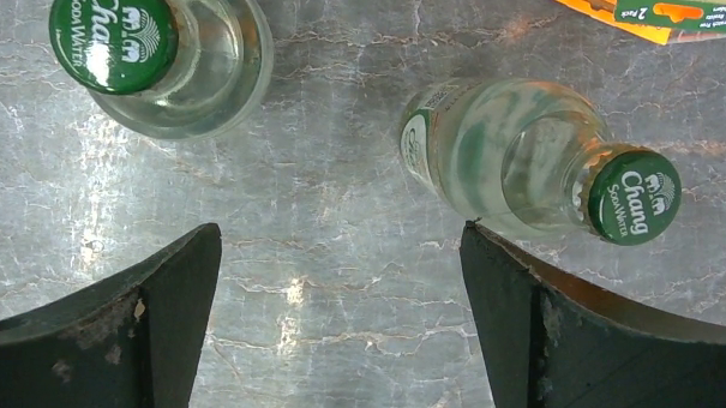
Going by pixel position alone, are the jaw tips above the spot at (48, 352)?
Yes.
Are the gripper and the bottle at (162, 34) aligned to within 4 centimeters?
no
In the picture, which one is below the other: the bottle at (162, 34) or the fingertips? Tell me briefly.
The fingertips appear below the bottle at (162, 34) in the picture.
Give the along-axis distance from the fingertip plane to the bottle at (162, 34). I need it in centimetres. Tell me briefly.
Roughly 0.9 centimeters ahead of the tips.
